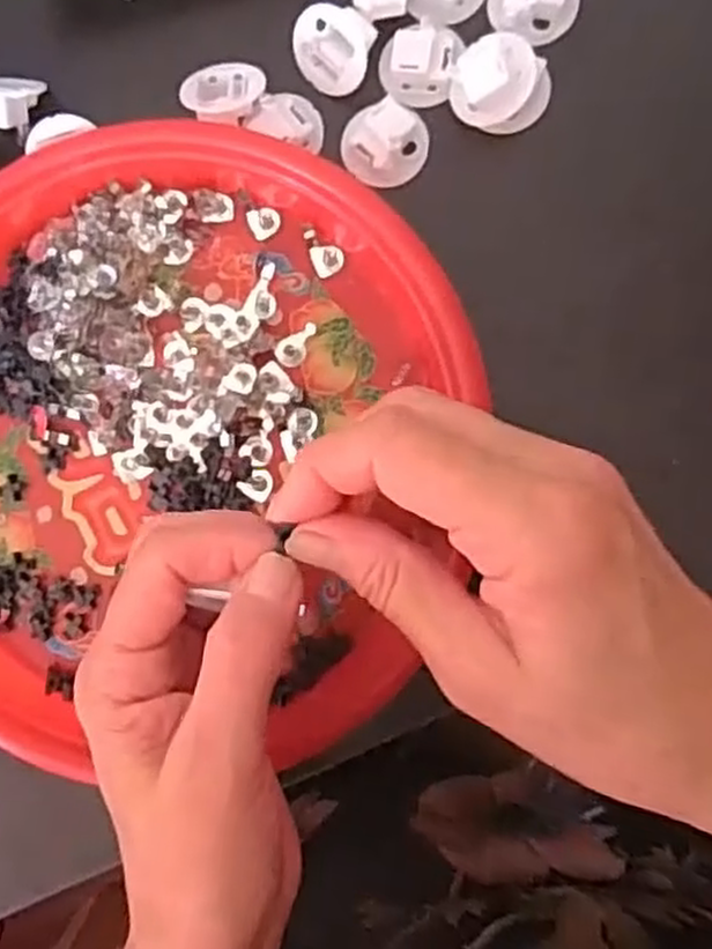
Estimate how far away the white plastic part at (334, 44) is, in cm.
33.7
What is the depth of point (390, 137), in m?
0.325
